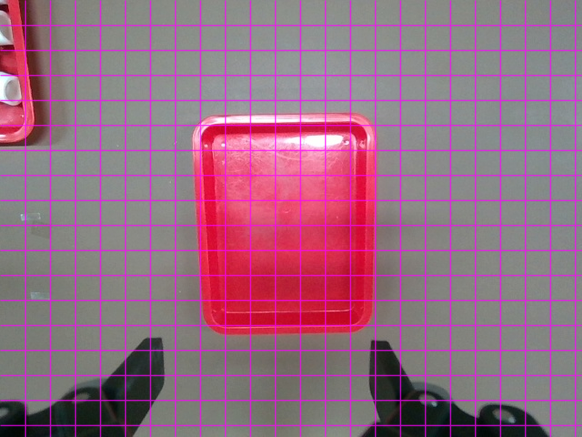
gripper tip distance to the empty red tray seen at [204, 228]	15.0 in
